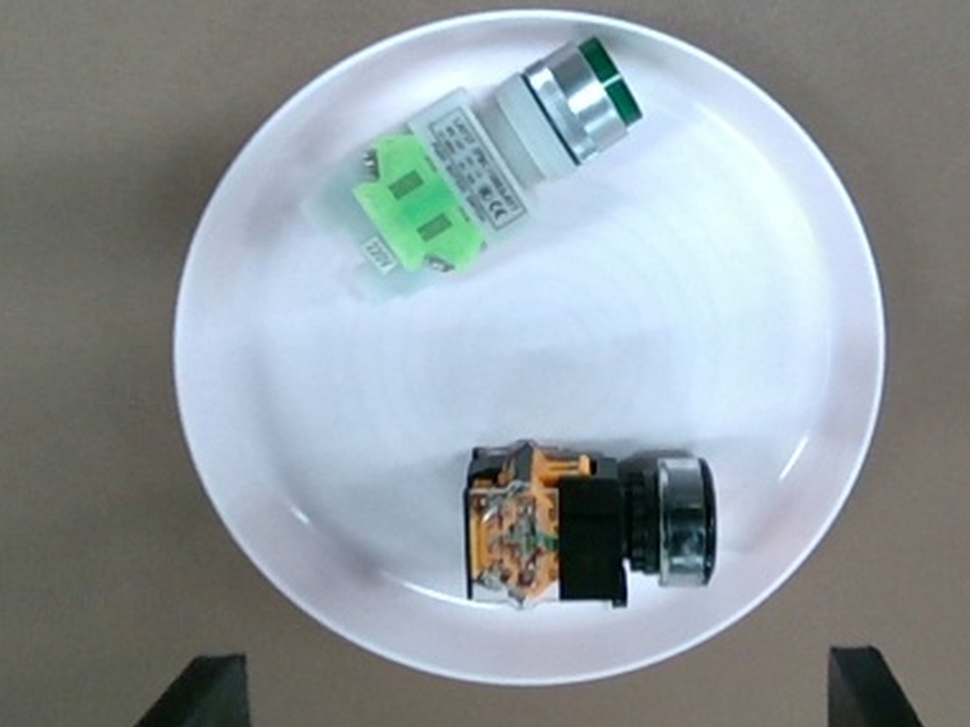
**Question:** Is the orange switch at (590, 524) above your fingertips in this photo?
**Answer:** yes

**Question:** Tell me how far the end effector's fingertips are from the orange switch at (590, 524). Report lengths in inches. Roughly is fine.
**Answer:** 4 inches

